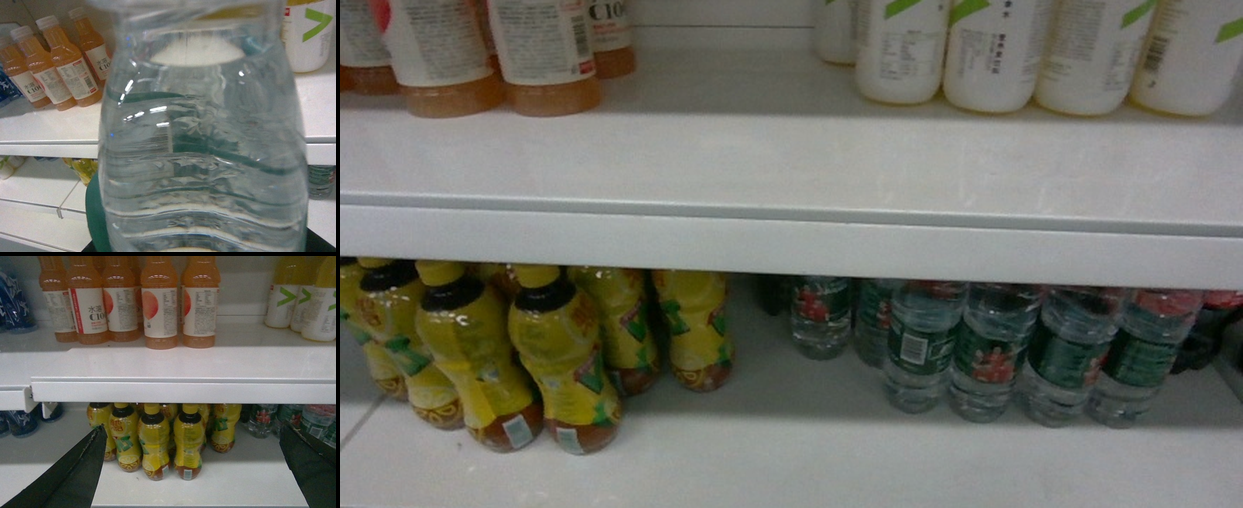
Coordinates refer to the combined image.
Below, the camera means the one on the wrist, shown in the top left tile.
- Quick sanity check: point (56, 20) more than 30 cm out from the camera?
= yep
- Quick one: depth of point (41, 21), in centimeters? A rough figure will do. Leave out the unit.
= 42
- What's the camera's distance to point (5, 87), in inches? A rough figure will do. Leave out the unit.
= 32
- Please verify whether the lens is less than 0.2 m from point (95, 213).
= yep
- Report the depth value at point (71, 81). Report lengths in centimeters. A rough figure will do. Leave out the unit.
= 47
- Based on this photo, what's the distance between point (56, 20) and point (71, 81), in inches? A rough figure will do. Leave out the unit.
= 5
